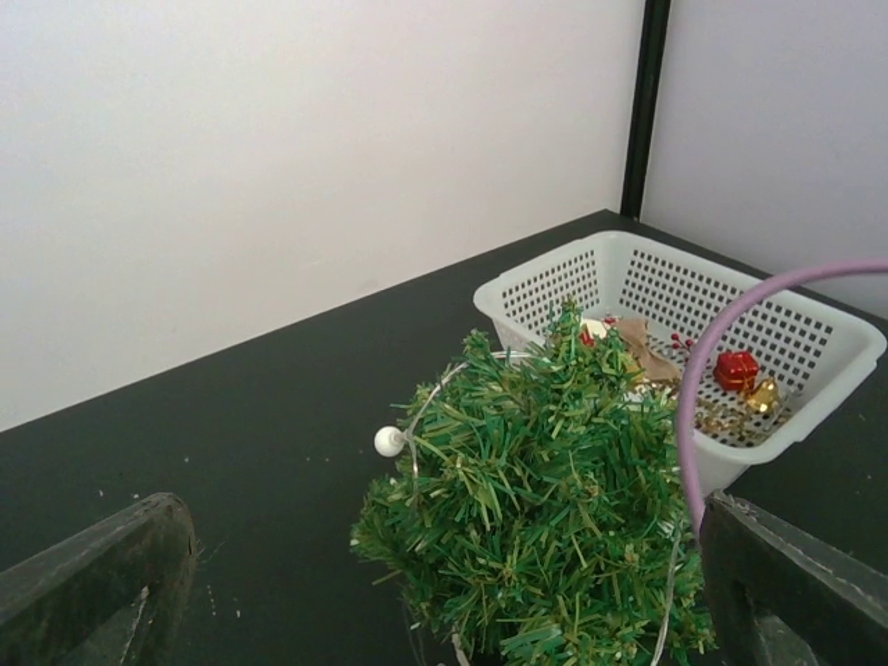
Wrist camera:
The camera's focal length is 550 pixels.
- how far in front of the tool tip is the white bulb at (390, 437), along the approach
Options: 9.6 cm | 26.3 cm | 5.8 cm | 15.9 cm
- 15.9 cm
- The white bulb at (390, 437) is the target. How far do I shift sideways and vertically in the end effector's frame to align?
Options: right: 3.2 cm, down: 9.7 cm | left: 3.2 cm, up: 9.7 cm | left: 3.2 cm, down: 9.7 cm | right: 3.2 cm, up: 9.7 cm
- left: 3.2 cm, down: 9.7 cm
